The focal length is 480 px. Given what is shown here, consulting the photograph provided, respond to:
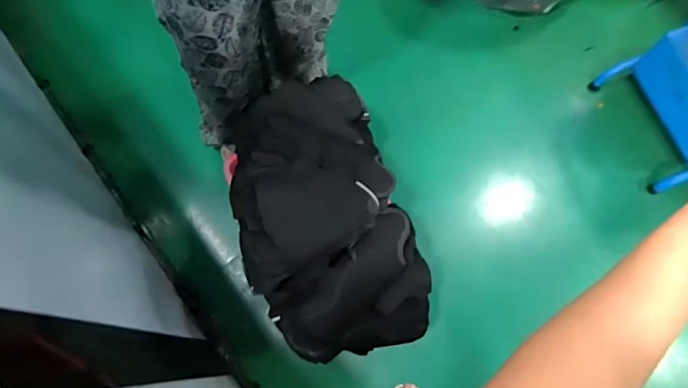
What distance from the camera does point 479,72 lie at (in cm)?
148.8

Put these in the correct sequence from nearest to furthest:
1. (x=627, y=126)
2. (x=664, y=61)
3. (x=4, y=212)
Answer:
(x=4, y=212)
(x=664, y=61)
(x=627, y=126)

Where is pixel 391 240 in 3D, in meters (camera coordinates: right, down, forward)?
(0.092, 0.088, 0.923)

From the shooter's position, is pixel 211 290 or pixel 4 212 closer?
pixel 4 212

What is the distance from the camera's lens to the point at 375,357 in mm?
1275

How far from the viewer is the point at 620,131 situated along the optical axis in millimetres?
1399

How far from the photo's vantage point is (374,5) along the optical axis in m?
1.73

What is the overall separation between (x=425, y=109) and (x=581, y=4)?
2.089ft

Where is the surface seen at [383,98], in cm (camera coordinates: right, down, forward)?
(11.9, -28.9, 145.8)

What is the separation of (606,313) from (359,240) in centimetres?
60.4

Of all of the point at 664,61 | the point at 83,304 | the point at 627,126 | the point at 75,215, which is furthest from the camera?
the point at 627,126

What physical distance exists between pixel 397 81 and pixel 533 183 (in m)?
0.51

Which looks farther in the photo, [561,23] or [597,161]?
[561,23]

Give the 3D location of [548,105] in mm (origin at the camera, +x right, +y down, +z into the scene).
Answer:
(623, -269, 1470)

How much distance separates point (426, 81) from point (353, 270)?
779 millimetres

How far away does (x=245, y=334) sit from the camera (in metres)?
1.27

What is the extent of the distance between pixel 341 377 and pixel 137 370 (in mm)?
602

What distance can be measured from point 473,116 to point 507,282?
51.5cm

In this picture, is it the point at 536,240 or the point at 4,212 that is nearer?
the point at 4,212

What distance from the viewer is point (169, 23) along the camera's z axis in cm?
84.0

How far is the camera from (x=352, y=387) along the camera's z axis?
125.5cm

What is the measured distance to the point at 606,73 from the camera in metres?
1.45

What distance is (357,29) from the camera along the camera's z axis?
1.74 metres
